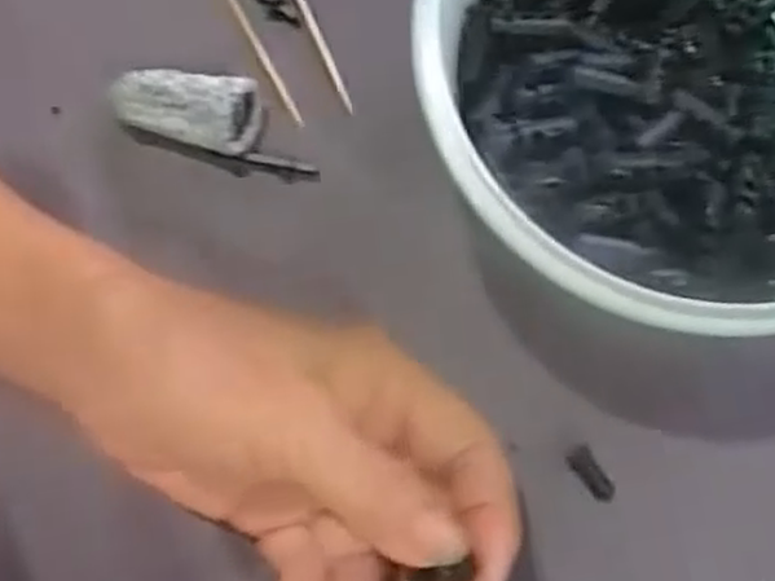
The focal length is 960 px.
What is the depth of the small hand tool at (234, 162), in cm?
32.1
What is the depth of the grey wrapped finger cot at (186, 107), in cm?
31.8
